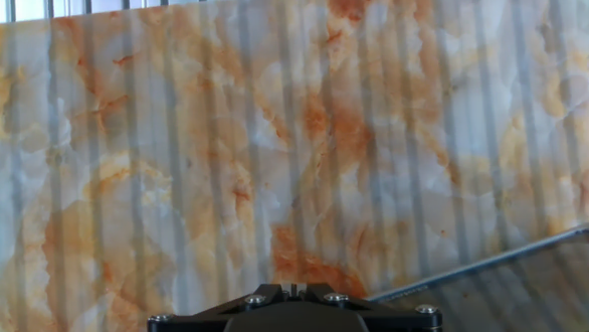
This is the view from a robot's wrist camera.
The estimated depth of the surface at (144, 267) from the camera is 447 millimeters.
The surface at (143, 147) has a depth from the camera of 457 millimeters.
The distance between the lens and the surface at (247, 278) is 444 millimeters.
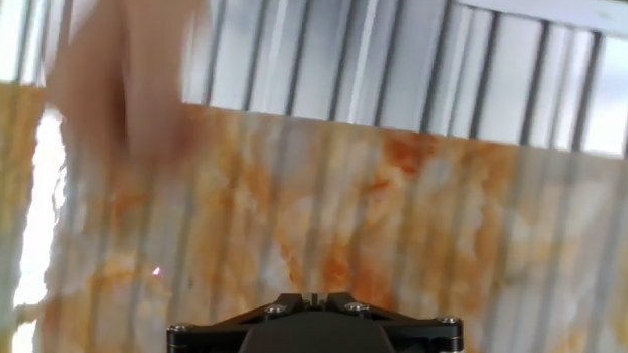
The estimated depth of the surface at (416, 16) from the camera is 387 millimeters.
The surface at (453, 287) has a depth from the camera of 380 millimeters.
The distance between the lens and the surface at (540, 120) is 369 millimeters.
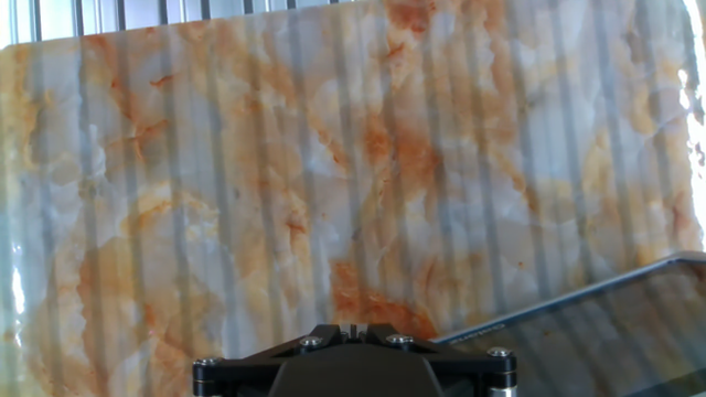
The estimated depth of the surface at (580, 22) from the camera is 453 millimeters.
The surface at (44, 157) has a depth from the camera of 453 millimeters.
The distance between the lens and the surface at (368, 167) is 449 millimeters.
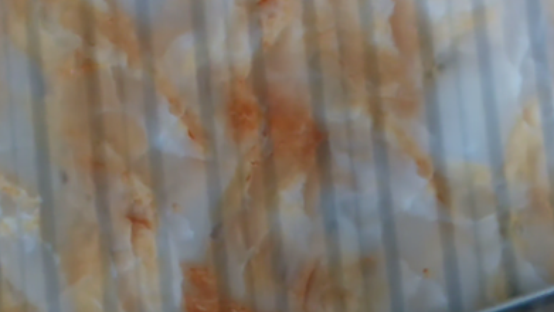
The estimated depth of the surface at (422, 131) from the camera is 464 millimeters.
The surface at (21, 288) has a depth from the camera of 428 millimeters.
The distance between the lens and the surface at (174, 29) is 458 millimeters.
